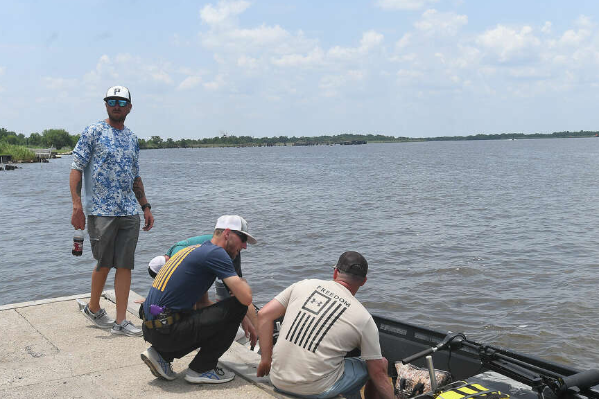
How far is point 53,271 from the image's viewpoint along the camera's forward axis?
16.3 meters

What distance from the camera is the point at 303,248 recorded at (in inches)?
729

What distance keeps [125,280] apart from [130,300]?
1.37m

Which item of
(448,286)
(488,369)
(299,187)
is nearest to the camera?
(488,369)

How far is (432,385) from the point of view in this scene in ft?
17.9

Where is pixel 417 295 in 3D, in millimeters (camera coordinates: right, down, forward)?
(2544, 2069, 12524)

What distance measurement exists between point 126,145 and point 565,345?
24.7 feet

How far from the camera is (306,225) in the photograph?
23.7 metres

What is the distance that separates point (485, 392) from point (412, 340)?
4.49ft

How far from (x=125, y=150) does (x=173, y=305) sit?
2.07 m

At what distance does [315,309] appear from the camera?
4.21 metres

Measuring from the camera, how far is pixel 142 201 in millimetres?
6507

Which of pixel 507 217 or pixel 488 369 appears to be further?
pixel 507 217

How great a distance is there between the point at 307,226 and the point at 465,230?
613 cm

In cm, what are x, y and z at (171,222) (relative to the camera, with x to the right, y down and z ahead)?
(-565, 104, 2633)

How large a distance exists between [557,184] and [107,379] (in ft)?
140

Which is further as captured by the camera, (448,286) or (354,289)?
(448,286)

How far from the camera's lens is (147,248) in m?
19.6

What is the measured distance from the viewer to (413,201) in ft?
107

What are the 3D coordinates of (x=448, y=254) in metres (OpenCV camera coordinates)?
(4.30, 1.59, 16.77)

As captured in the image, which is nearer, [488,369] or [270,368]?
[270,368]

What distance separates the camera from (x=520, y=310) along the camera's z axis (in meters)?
11.2

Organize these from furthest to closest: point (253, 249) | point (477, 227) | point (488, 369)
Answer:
point (477, 227) → point (253, 249) → point (488, 369)
